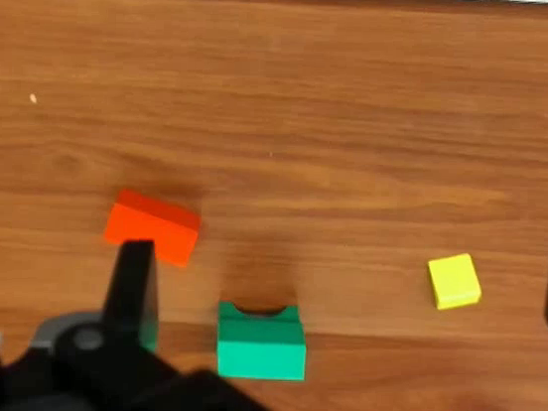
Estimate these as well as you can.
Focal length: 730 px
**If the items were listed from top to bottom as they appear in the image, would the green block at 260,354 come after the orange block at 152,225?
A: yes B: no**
A

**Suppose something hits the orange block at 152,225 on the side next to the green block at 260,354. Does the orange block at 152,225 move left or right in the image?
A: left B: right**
A

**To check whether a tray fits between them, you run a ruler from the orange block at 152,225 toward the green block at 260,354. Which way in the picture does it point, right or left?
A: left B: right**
B

